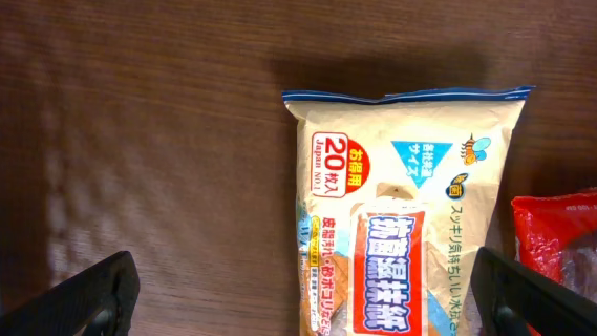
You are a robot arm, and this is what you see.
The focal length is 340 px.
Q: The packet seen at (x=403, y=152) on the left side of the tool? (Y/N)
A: N
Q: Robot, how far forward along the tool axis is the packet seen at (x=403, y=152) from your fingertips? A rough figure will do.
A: Still 10 centimetres.
